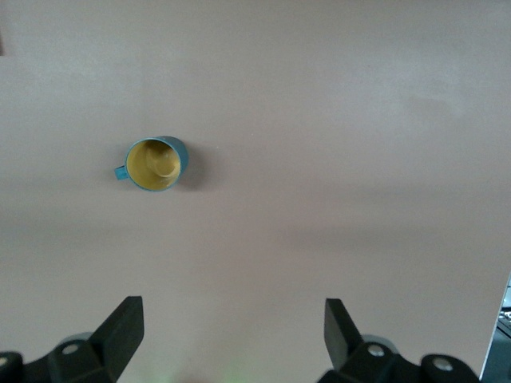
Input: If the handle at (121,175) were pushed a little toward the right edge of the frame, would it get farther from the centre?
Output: no
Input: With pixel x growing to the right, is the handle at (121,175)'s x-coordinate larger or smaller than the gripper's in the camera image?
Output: smaller
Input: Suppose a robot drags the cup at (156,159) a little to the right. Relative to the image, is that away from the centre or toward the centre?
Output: toward the centre
